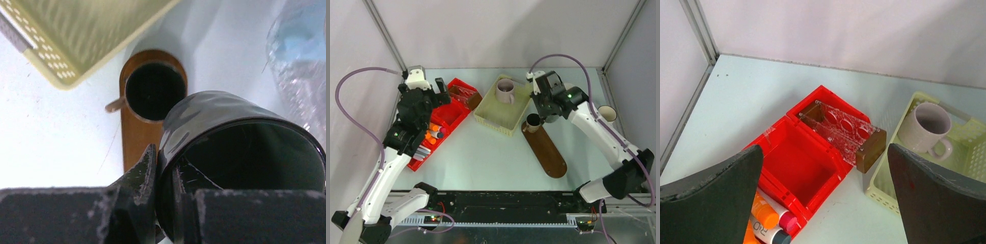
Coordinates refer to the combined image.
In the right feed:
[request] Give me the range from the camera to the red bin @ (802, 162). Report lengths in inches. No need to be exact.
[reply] 20 in or so.
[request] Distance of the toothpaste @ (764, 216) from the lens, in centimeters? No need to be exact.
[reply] Estimated at 35 cm.
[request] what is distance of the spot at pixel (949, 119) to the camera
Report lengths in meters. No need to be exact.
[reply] Maybe 0.50 m.
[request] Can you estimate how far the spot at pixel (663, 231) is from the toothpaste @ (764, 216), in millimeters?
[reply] ~319 mm
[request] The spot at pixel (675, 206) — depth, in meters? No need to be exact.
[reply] The depth is 0.07 m.
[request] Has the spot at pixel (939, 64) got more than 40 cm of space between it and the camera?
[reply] yes
